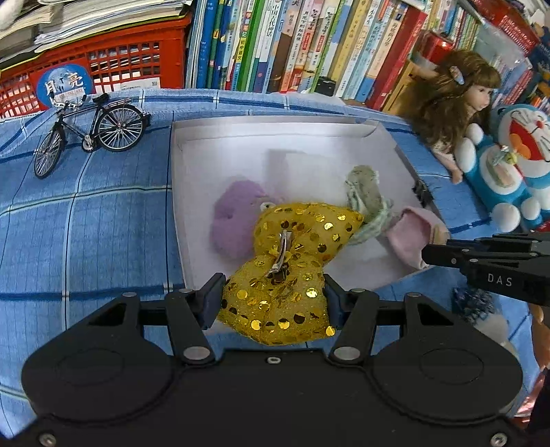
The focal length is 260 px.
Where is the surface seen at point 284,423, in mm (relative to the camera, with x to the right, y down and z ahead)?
(2, 40, 38)

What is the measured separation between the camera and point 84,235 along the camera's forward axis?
0.661 ft

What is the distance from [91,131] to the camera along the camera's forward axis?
25.1cm

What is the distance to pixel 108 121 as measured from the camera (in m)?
0.262

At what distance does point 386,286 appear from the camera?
244 millimetres

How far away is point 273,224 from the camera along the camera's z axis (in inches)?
6.95

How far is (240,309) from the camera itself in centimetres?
12.7

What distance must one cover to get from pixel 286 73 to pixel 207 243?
31.3 cm

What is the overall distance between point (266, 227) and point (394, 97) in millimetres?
414

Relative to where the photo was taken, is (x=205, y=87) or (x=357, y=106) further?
(x=357, y=106)

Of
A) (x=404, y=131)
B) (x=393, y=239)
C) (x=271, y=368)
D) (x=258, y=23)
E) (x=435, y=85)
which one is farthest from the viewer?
(x=404, y=131)

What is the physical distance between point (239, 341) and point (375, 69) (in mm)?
480

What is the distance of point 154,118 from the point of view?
300 millimetres

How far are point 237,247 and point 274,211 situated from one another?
6.2cm

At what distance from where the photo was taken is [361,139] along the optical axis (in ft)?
1.163

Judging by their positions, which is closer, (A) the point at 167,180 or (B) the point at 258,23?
(A) the point at 167,180

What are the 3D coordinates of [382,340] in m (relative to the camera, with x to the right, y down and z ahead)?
(0.106, 0.120, 0.212)

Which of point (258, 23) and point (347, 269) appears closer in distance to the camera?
point (347, 269)

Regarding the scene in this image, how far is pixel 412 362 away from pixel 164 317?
0.275ft

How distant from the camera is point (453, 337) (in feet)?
0.182

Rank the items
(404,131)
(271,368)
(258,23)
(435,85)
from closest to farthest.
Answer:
1. (271,368)
2. (258,23)
3. (435,85)
4. (404,131)

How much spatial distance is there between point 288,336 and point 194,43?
0.349 metres

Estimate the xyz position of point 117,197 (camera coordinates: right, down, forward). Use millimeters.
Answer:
(-160, -20, 230)
